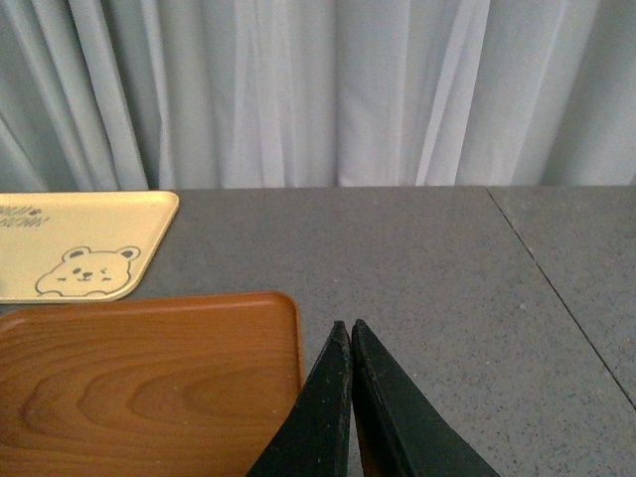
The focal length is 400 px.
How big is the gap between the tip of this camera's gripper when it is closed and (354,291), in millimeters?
339

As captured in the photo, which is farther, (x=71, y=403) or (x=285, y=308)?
(x=285, y=308)

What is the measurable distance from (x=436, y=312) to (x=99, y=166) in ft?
1.74

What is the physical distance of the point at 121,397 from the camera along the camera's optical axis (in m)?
0.33

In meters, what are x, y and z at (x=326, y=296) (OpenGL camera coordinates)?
(0.009, -0.058, -0.430)

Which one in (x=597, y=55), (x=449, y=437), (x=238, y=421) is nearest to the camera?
(x=449, y=437)

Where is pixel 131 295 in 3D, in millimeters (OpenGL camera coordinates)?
(-207, -58, -437)

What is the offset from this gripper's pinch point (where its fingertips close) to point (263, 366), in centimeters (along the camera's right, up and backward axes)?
(-5.7, -8.8, -25.6)

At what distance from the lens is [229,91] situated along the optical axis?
0.53 metres

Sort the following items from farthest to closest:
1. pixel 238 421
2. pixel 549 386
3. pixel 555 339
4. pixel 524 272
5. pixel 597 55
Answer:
pixel 597 55, pixel 524 272, pixel 555 339, pixel 549 386, pixel 238 421

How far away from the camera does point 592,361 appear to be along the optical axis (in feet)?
1.18

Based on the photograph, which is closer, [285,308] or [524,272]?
[285,308]

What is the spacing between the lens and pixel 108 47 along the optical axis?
49.4cm

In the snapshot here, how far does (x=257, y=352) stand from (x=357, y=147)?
342mm

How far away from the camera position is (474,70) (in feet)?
1.64

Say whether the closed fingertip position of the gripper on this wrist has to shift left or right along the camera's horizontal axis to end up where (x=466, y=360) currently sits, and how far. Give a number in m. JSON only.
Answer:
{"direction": "right", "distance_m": 0.128}

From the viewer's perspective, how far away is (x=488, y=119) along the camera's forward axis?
0.56m

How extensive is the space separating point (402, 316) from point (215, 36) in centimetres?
40.8

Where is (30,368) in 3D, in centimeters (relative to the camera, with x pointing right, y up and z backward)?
(-26.3, -11.4, -35.7)

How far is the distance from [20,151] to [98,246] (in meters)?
0.24

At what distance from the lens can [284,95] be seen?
549 millimetres

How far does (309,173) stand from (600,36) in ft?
1.44

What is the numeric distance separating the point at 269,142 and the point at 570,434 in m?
0.49

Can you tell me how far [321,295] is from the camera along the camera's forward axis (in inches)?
17.01

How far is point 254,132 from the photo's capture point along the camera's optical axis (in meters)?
0.57

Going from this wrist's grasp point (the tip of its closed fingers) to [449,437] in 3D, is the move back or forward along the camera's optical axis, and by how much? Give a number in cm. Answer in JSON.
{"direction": "back", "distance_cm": 3.7}
